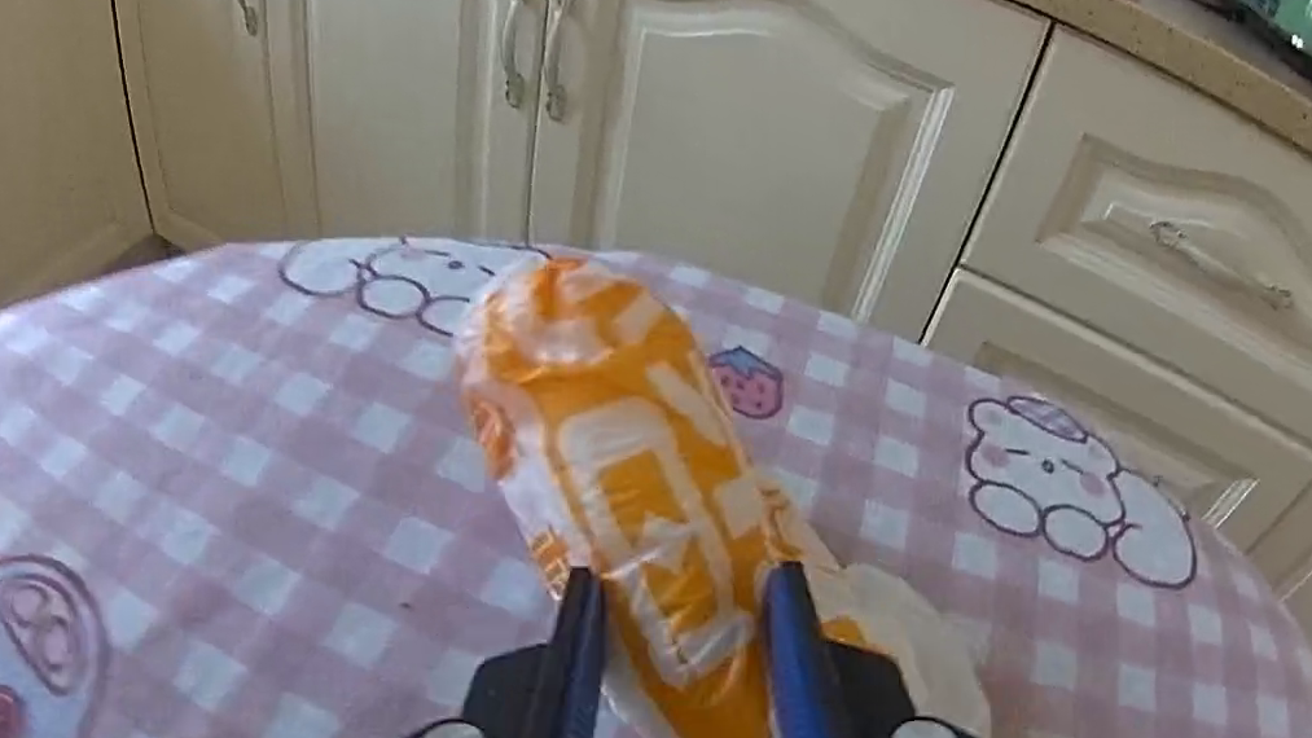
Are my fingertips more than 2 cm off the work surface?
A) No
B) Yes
B)
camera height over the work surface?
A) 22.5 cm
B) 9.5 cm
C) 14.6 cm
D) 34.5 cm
C)
